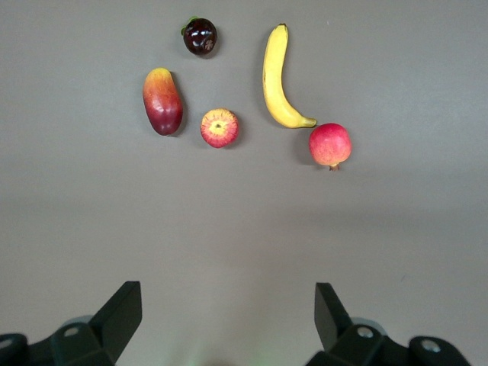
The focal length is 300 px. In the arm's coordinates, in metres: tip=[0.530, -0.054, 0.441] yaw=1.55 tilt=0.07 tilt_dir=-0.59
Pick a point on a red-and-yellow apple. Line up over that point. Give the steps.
Red-and-yellow apple: at (219, 126)
Going straight down, the gripper lands at: (249, 184)
Offset right in the image: about -0.049 m
Offset up in the image: about 0.113 m
Image right, in the arm's axes = (cos(yaw), sin(yaw)) = (cos(1.55), sin(1.55)) = (0.021, 1.000)
Image up, in the arm's axes = (-sin(yaw), cos(yaw)) = (-1.000, 0.021)
Move = offset right * image right + offset up * image up = -0.049 * (0.021, 1.000) + 0.113 * (-1.000, 0.021) = (-0.114, -0.047) m
Goal = tip + move = (0.530, -0.054) + (-0.114, -0.047) = (0.416, -0.101) m
Distance to move = sqrt((-0.114)^2 + (-0.047)^2) = 0.123 m
Lined up already (within 0.02 m)? 0.123 >= 0.02, so no
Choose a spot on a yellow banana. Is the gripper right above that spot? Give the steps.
Yellow banana: at (274, 80)
Going straight down, the gripper lands at: (249, 184)
Offset right in the image: about 0.050 m
Offset up in the image: about 0.195 m
Image right, in the arm's axes = (cos(yaw), sin(yaw)) = (cos(1.55), sin(1.55)) = (0.021, 1.000)
Image up, in the arm's axes = (-sin(yaw), cos(yaw)) = (-1.000, 0.021)
Move = offset right * image right + offset up * image up = 0.050 * (0.021, 1.000) + 0.195 * (-1.000, 0.021) = (-0.194, 0.054) m
Goal = tip + move = (0.530, -0.054) + (-0.194, 0.054) = (0.336, 0.000) m
Distance to move = sqrt((-0.194)^2 + 0.054^2) = 0.201 m
Lined up (within 0.02 m)? 0.201 >= 0.02, so no
